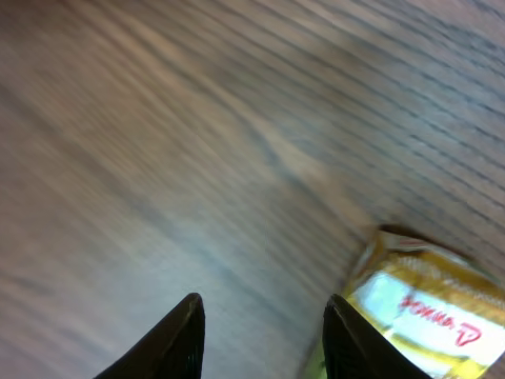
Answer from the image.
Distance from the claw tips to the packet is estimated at 7.8 centimetres.
